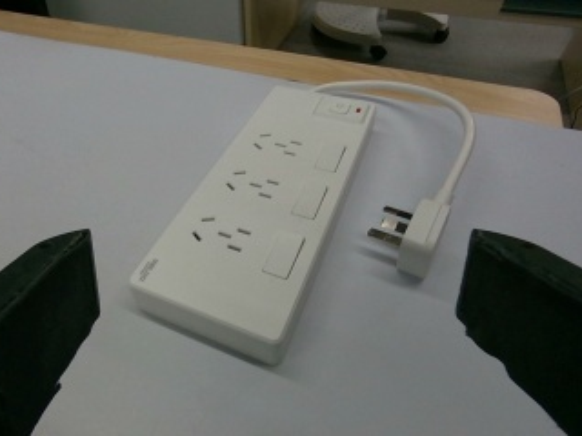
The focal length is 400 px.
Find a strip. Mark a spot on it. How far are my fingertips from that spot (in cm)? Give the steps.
Where the fingertips would meet: pixel (272, 240), depth: about 11.2 cm
Strip: pixel (257, 227), depth: about 22.5 cm
Forward = object depth - fingertip depth = 22.5 - 11.2 = 11.3 cm
Right of the fingertips: about 0.0 cm
Down from the fingertips: about -0.1 cm
Total distance = sqrt(forward^2 + right^2 + down^2) = sqrt(11.3^2 + 0.0^2 + (-0.1)^2) = 11.3 cm
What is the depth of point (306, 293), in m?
0.212
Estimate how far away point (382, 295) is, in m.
0.220
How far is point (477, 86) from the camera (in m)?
0.399
